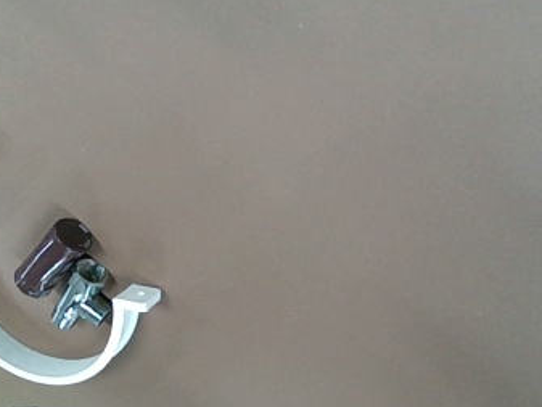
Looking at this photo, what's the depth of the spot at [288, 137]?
38.0 cm
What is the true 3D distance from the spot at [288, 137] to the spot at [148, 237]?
12.6 cm
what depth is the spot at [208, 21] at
37.0 cm
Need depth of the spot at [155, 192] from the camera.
41.9 cm
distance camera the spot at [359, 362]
41.9 cm
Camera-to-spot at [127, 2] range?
38.0 cm
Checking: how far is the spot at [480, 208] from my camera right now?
36.2 cm
